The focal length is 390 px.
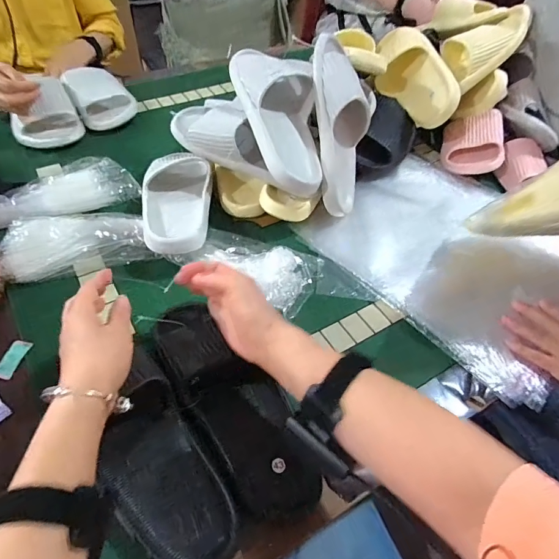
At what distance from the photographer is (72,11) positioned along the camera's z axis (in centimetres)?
91.2

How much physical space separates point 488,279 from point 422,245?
10.5 centimetres

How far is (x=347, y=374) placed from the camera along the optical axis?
32.3 cm

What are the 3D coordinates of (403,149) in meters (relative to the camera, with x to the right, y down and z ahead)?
(0.227, -0.237, 0.708)

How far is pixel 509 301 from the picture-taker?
53.2 cm

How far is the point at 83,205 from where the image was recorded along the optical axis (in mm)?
589

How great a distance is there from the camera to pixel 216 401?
0.41 metres

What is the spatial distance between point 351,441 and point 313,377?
0.06 m

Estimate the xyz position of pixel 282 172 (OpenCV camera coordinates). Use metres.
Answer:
(0.005, -0.147, 0.534)

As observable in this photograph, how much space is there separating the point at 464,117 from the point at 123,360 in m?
0.72

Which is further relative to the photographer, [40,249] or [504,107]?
[504,107]

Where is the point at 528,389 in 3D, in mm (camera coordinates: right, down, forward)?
(301, 133, 470)

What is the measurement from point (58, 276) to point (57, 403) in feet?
0.98

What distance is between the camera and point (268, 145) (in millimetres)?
546

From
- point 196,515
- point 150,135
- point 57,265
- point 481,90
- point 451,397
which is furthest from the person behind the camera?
point 150,135

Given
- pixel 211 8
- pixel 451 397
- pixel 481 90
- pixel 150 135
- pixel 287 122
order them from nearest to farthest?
pixel 451 397 → pixel 287 122 → pixel 481 90 → pixel 150 135 → pixel 211 8

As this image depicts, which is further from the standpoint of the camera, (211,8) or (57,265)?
(211,8)

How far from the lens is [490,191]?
68.5 centimetres

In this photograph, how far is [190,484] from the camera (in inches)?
14.36

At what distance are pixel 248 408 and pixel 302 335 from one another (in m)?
0.12

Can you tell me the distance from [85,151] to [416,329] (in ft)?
2.17

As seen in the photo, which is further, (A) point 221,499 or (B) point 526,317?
(B) point 526,317

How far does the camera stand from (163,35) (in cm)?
125.6
